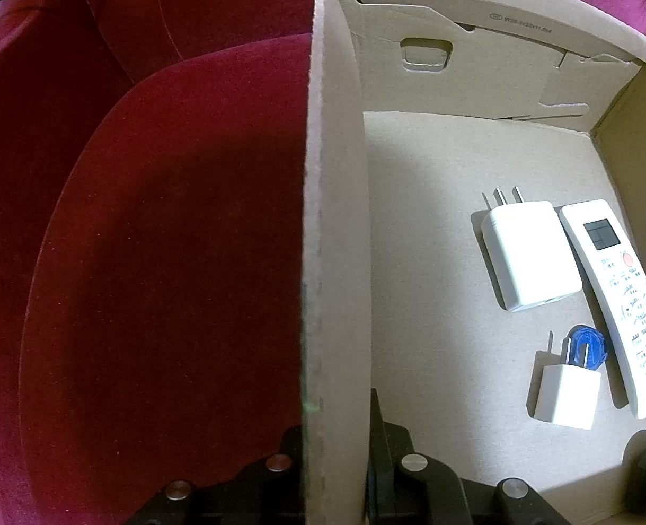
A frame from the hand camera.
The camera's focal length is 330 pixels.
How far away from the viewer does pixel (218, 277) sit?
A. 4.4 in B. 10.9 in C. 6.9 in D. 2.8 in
C
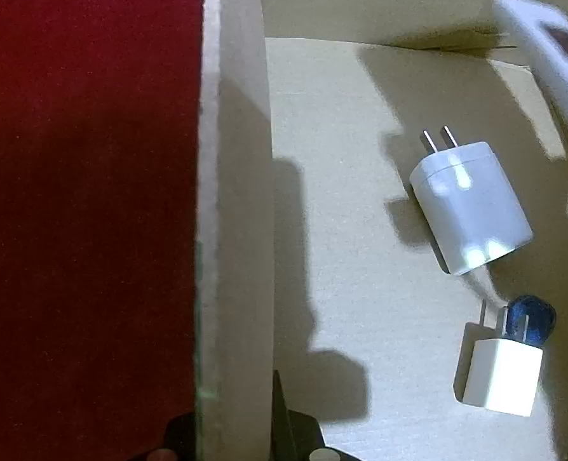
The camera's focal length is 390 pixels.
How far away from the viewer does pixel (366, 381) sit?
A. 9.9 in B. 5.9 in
B
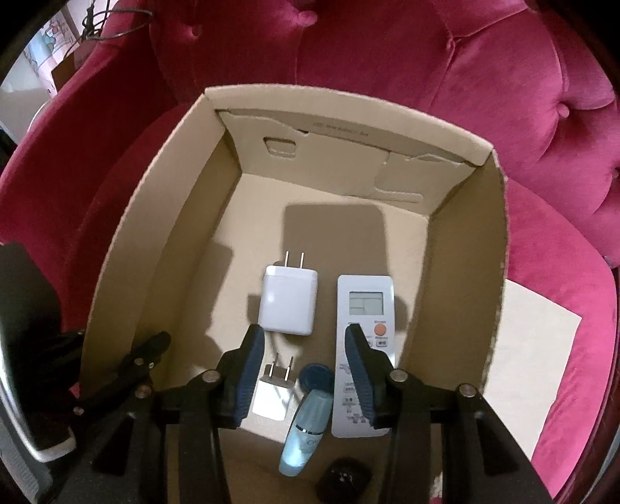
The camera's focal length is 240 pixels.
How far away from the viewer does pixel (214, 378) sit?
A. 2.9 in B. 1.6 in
A
